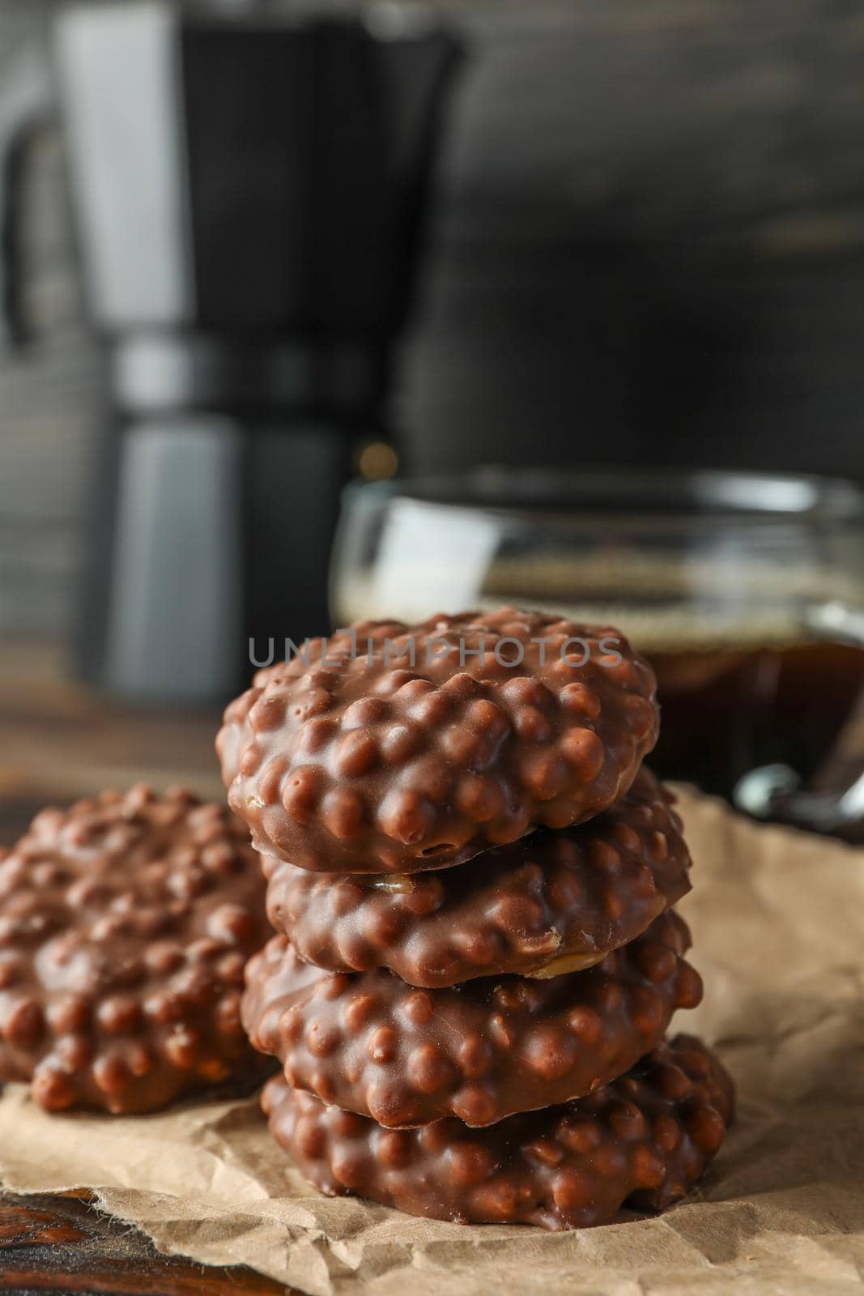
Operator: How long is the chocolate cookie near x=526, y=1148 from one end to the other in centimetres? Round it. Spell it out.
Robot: Six centimetres.
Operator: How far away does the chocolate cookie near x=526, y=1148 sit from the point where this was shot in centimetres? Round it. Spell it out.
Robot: Twenty-nine centimetres.
